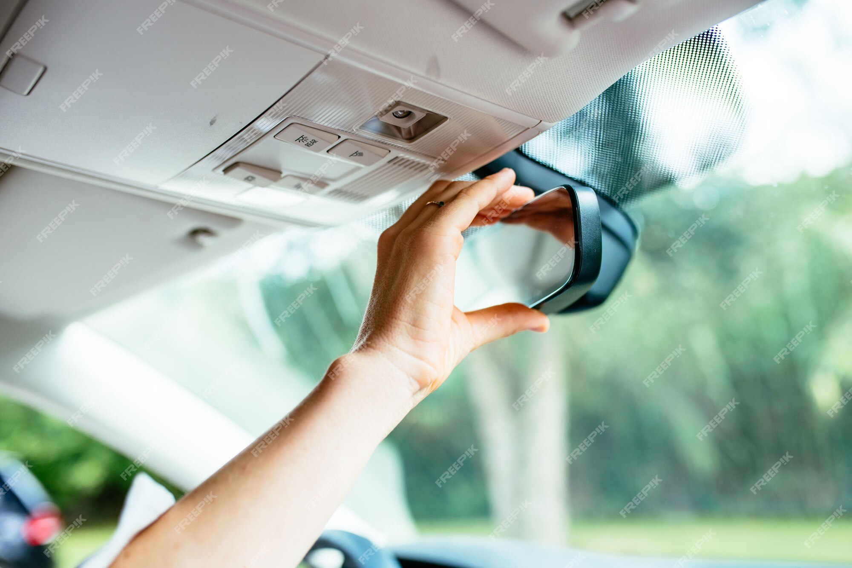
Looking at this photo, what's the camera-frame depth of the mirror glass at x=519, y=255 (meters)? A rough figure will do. The z-distance from the camera to the mirror glass at x=519, y=255 is 0.46m.
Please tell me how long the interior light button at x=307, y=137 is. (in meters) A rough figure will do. The true length of the interior light button at x=307, y=137, not its pixel size, is 0.03m.
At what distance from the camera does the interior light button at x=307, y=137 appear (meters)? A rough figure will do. From where the picture was taken, the interior light button at x=307, y=137 is about 0.36m away.
